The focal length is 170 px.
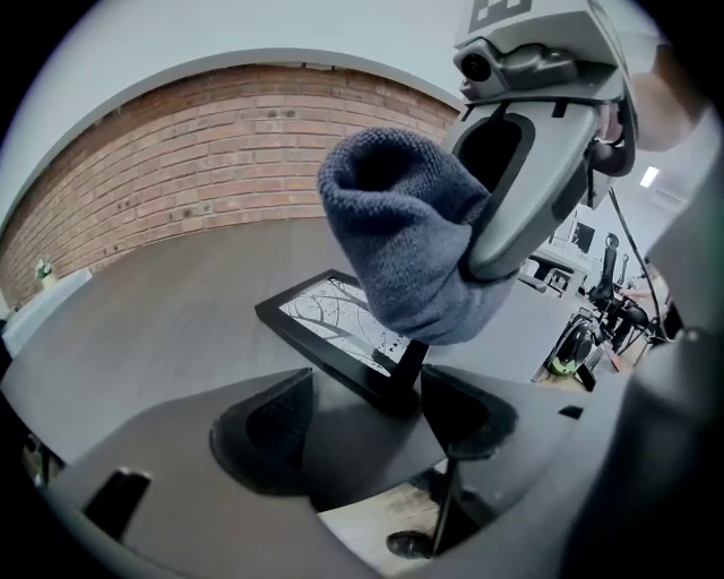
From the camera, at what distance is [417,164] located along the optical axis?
60 millimetres

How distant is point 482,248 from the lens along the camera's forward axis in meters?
0.080

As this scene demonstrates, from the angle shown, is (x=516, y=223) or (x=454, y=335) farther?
(x=454, y=335)

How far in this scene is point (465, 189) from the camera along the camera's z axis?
7.1cm

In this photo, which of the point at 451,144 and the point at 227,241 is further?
the point at 227,241

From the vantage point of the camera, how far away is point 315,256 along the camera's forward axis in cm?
30.7

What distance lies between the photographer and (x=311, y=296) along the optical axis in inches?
6.99

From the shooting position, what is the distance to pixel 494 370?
116mm

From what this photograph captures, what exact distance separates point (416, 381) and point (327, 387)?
0.195ft

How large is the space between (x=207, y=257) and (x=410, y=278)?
423mm

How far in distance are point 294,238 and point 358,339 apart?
0.373 meters

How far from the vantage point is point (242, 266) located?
0.836ft

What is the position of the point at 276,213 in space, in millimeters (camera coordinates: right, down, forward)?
(-375, -309, 642)

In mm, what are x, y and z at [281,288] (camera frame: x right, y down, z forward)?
(-107, 3, 203)

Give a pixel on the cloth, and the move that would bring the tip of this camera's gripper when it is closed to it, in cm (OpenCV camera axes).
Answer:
(396, 249), offset (0.5, -6.9, -4.1)

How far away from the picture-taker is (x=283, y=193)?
0.617m

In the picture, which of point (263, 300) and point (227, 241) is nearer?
point (263, 300)

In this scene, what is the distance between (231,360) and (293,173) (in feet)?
2.412
